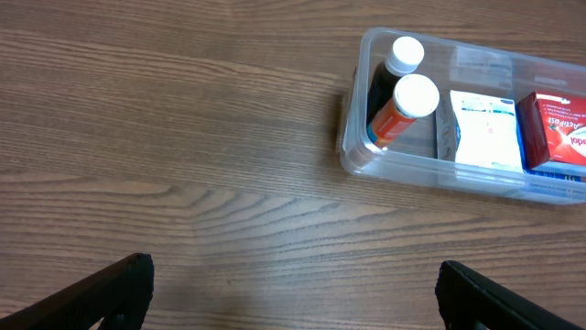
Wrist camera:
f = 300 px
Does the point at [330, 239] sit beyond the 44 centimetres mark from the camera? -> No.
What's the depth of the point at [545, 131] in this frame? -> ~32.0 centimetres.
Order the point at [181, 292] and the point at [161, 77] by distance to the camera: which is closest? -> The point at [181, 292].
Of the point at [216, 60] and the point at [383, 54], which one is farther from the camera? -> The point at [216, 60].
